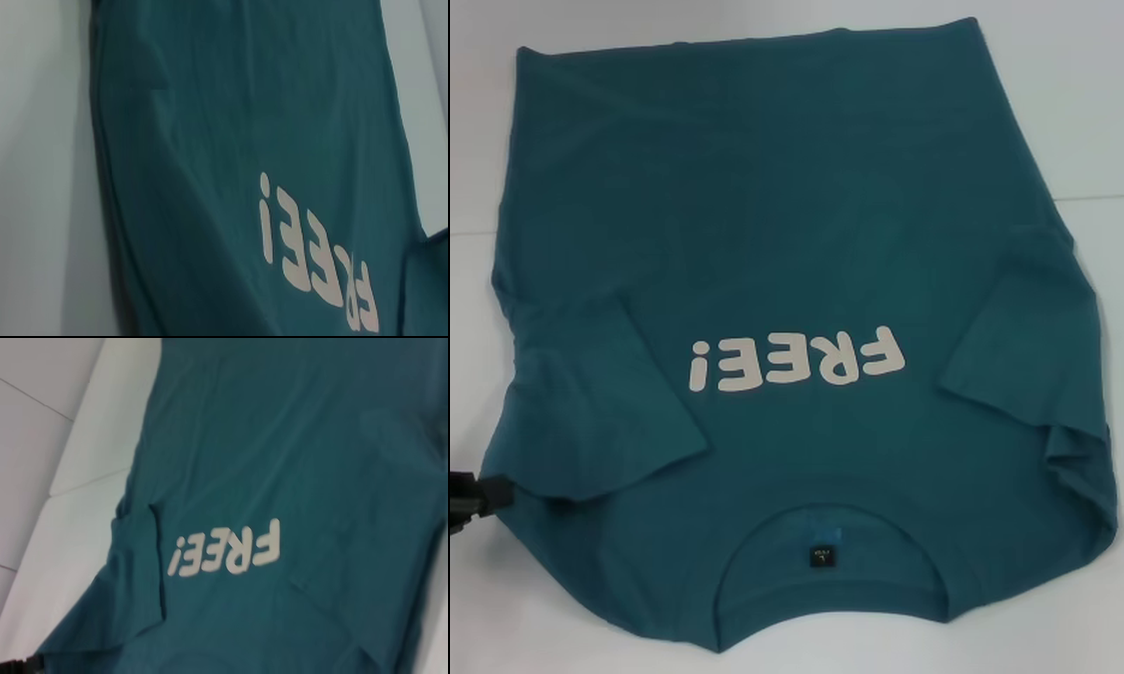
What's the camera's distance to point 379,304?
50.8 centimeters
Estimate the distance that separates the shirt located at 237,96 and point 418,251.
31.0 centimeters
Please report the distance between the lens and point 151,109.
25.8 centimeters
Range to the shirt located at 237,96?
37.6 centimeters
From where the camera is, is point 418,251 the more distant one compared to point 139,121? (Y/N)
Y
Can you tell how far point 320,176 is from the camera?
46.4 centimeters
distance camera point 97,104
25.7 centimeters
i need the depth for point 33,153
22.4 centimeters
